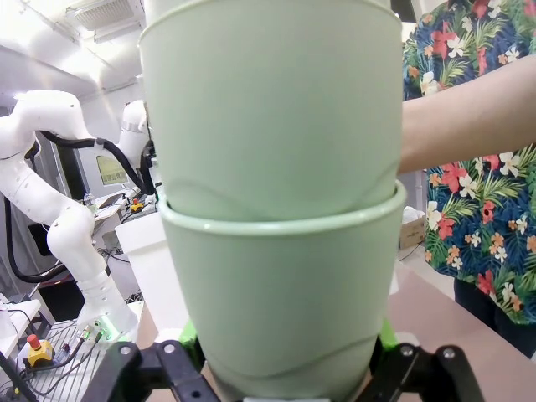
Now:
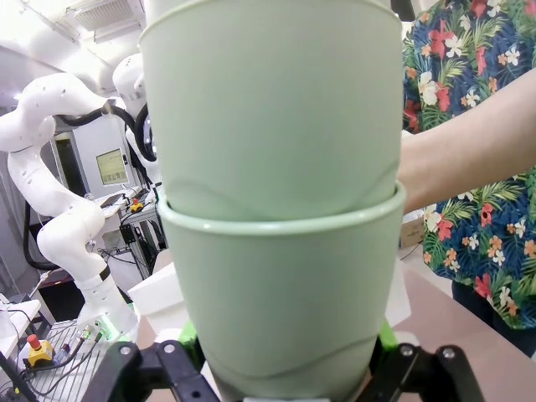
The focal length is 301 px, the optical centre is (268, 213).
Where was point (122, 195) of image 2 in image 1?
[122, 195]
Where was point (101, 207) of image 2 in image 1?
[101, 207]
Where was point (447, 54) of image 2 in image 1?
[449, 54]
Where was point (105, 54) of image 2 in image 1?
[106, 54]
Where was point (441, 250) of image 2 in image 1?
[443, 249]
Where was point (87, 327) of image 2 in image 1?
[87, 327]
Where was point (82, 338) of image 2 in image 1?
[82, 338]
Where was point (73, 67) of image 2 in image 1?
[73, 67]
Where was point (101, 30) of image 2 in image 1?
[101, 30]
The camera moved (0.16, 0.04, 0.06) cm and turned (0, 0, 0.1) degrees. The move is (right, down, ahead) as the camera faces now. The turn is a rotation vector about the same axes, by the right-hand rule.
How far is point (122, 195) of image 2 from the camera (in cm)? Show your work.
Same point in image 1: (122, 195)
Lens distortion: too large to triangulate
Estimated depth ~ 281.2 cm
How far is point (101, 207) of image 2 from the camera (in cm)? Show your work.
Same point in image 1: (101, 207)
Lens distortion: too large to triangulate
Estimated depth ~ 252.9 cm
